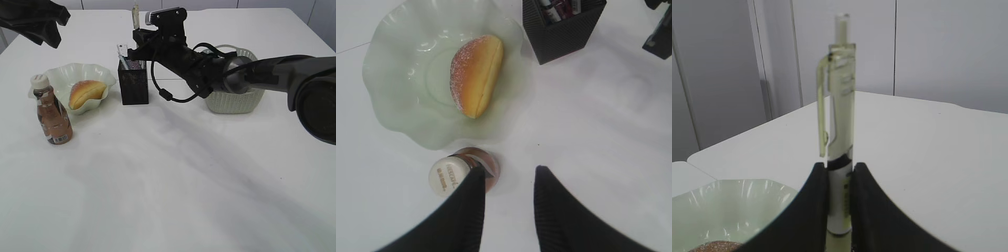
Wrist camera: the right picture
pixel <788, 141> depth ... 62 centimetres
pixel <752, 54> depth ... 120 centimetres
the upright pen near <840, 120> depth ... 11 centimetres
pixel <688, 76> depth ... 92 centimetres
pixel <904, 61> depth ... 88 centimetres
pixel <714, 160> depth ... 56 centimetres
